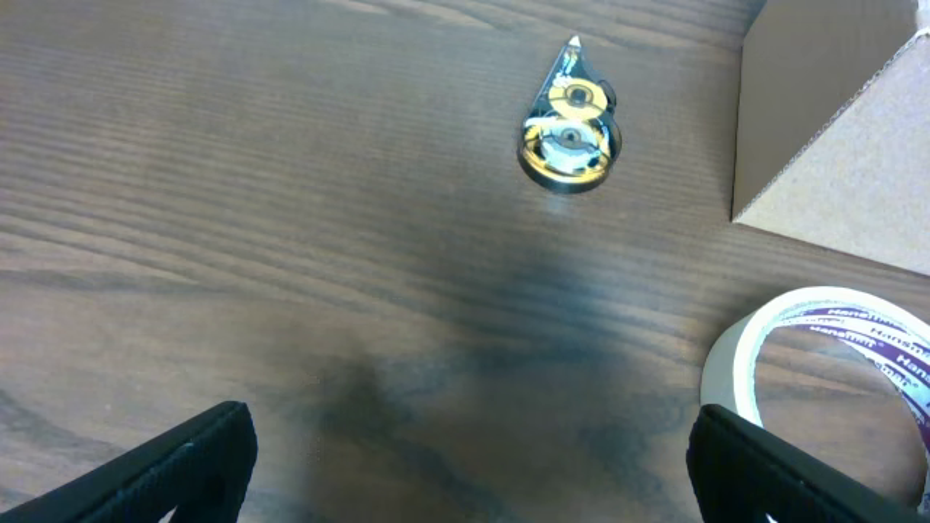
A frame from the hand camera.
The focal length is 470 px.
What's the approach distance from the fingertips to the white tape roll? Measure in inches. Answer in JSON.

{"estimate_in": 3.1}

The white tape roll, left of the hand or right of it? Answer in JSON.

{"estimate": "right"}

